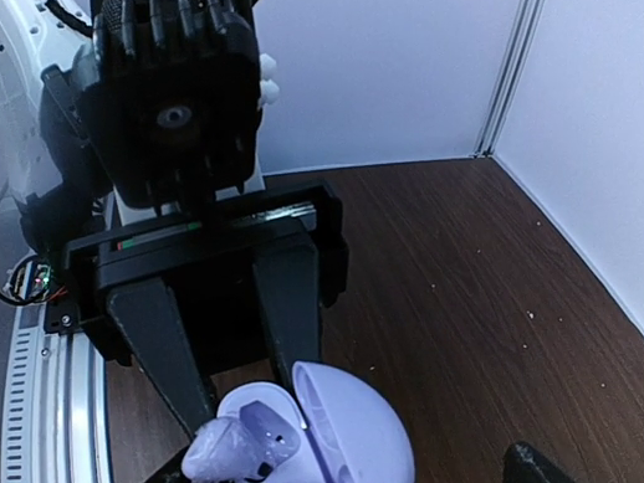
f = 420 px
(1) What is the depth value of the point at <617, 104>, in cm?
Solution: 51.1
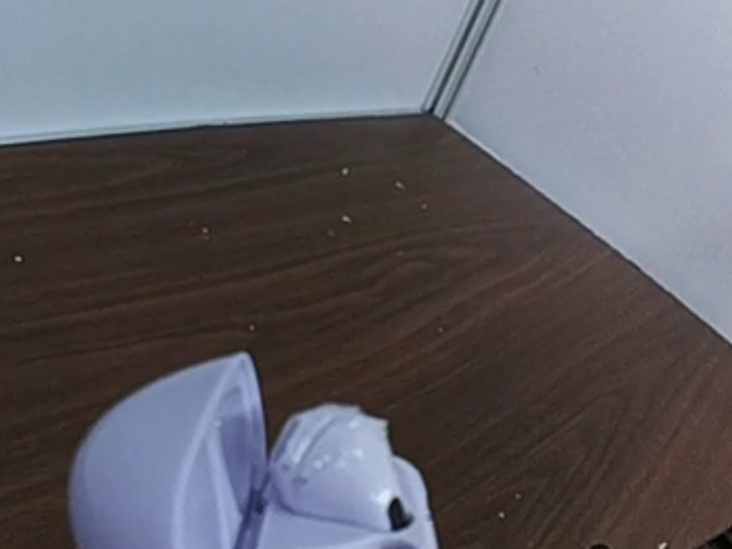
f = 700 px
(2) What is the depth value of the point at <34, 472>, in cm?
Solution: 29.4
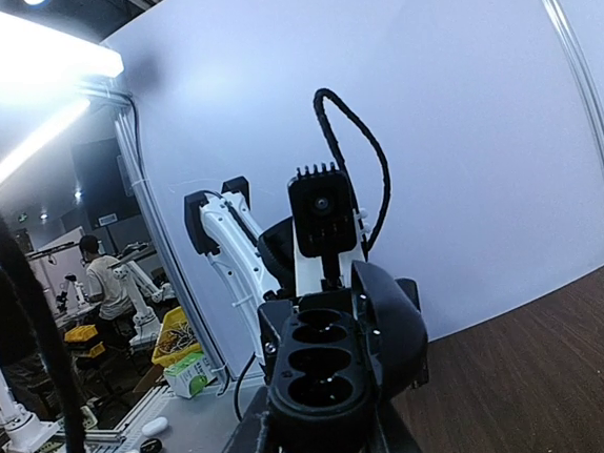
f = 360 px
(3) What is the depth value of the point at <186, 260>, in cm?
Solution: 78.1
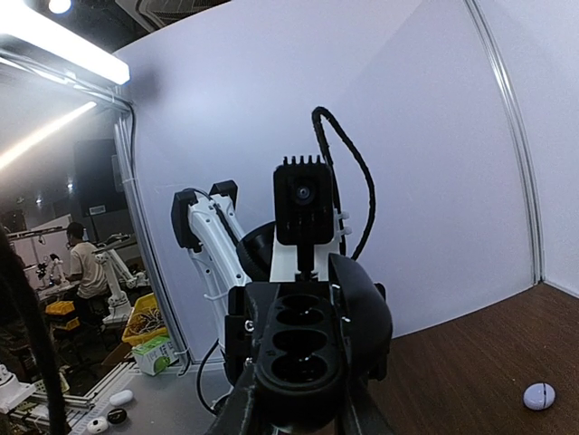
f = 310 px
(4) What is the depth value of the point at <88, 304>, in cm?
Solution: 271.5
